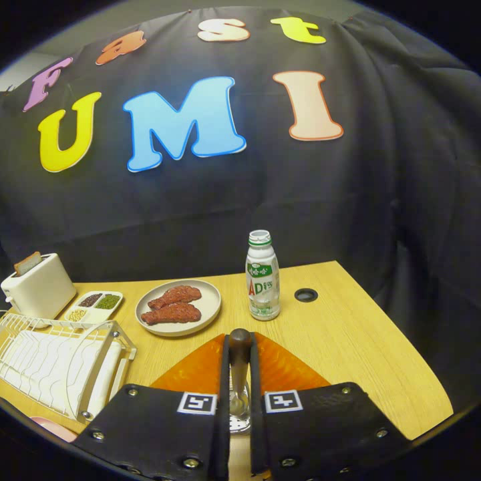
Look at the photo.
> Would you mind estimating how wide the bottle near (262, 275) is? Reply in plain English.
Around 5.9 cm, I'd say.
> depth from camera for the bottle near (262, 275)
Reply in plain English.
Roughly 38.2 cm.
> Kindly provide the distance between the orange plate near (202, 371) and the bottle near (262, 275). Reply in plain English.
Just about 30.0 cm.
